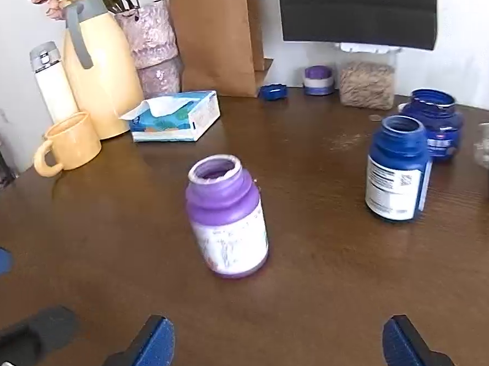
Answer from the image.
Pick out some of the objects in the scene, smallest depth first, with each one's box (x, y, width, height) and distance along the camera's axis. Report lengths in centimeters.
1. purple bottle: [186, 154, 82, 124], 25.6 cm
2. blue bottle: [365, 115, 66, 106], 29.0 cm
3. blue bottle: [402, 89, 62, 71], 36.4 cm
4. tissue box: [120, 91, 100, 51], 48.8 cm
5. white tumbler: [30, 41, 48, 82], 48.9 cm
6. yellow mug: [33, 112, 68, 65], 49.8 cm

